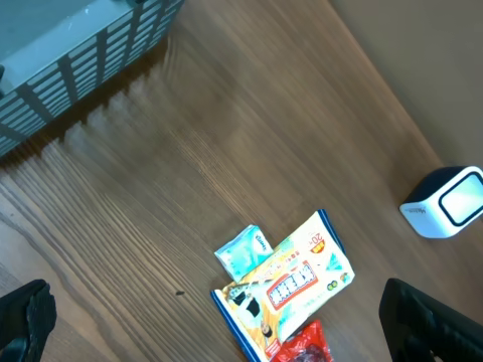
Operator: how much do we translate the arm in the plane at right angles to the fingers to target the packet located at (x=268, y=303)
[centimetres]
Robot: 7.4 cm right, then 30.4 cm down
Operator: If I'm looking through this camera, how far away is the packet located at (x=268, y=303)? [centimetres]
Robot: 48.5 cm
